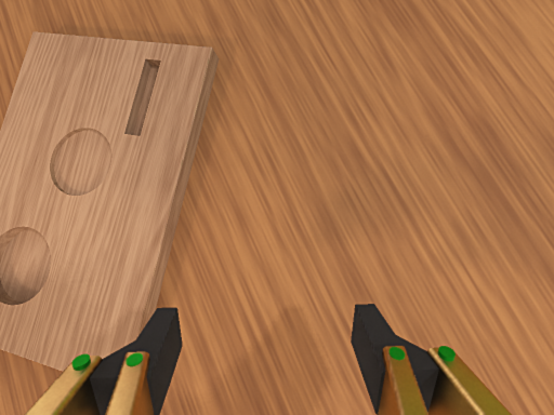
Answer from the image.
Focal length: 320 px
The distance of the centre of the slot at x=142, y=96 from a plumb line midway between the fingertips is 0.144 metres.
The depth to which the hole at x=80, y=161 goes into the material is 0.003 metres.
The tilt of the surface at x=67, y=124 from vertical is 90 degrees.
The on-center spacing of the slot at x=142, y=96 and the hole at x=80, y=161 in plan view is 0.053 metres.
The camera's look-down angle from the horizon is 76 degrees.
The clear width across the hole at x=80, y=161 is 0.041 metres.
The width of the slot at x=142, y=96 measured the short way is 0.011 metres.
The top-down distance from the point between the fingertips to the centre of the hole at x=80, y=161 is 0.144 metres.
